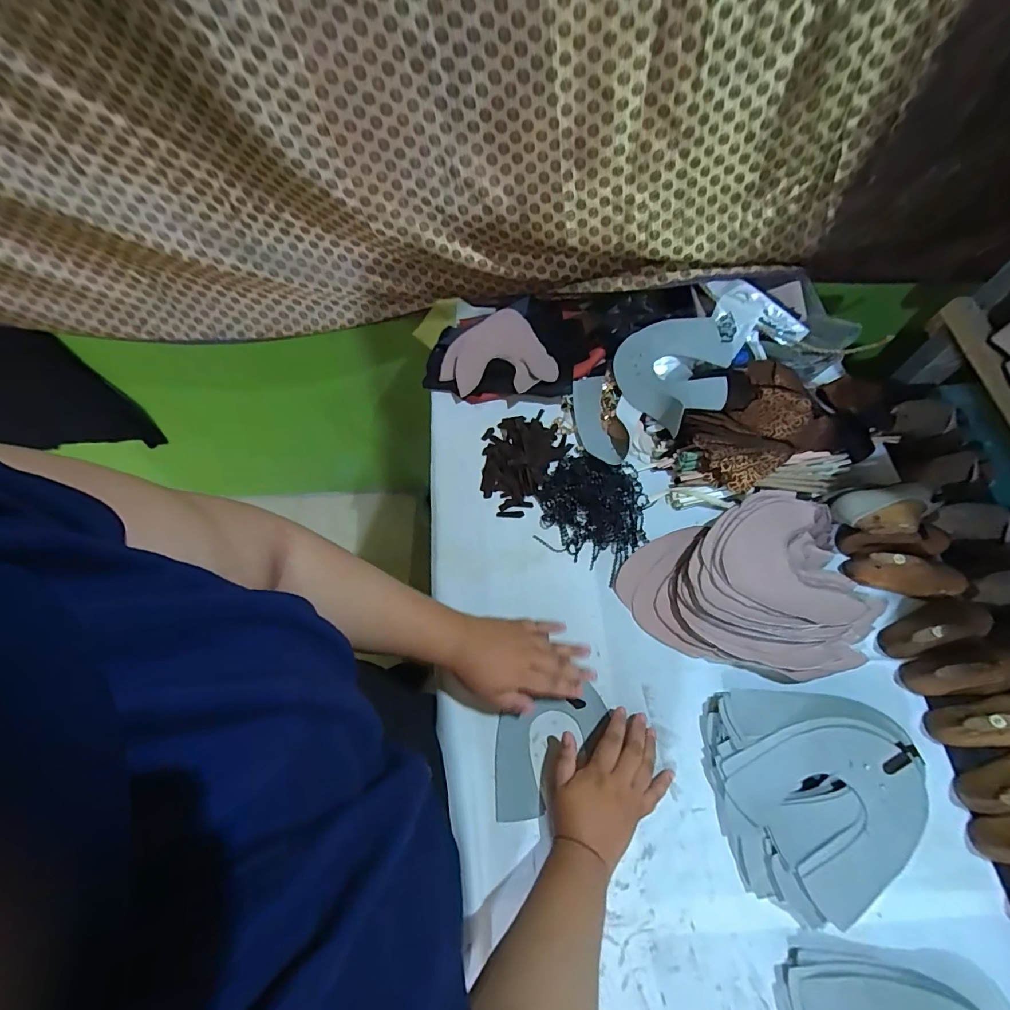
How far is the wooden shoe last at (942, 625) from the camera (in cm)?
54.6
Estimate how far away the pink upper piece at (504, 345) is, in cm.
75.4
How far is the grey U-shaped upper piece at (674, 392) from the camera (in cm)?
70.9
